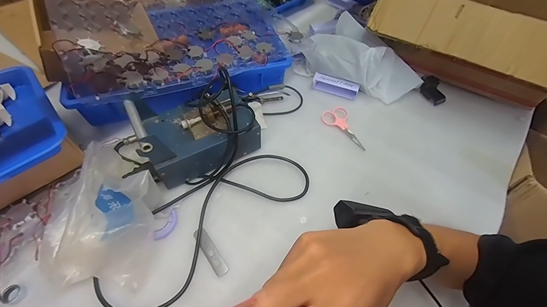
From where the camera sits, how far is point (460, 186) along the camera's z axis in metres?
0.476

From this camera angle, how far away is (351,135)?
0.520 m

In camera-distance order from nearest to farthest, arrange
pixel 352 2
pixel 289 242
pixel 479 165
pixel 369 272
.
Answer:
pixel 369 272 < pixel 289 242 < pixel 479 165 < pixel 352 2

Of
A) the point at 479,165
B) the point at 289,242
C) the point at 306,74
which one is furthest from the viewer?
the point at 306,74

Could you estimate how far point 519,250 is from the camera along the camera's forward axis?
0.299m

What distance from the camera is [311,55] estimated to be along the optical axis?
582 millimetres

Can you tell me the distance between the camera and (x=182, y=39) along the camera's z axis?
541 millimetres

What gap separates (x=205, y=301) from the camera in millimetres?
353

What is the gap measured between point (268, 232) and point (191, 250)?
0.382 feet

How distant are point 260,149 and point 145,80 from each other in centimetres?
22.9

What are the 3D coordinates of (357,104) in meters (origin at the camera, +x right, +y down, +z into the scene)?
(0.182, -0.105, 0.569)

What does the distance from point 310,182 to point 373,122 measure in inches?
7.80

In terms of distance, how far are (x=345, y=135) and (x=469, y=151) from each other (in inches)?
9.57

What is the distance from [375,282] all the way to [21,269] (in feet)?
1.513

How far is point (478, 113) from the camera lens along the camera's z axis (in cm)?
58.0

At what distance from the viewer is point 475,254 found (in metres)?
0.307

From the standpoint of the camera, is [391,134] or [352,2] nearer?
[391,134]

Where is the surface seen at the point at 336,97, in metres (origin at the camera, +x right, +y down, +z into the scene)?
(0.139, -0.125, 0.583)

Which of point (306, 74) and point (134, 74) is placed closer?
point (134, 74)

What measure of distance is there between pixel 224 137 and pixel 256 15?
1.176ft

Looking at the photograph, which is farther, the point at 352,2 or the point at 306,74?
the point at 352,2

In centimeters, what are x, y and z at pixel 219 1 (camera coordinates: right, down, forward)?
(-13.2, -37.4, 64.6)

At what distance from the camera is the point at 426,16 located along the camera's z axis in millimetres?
521
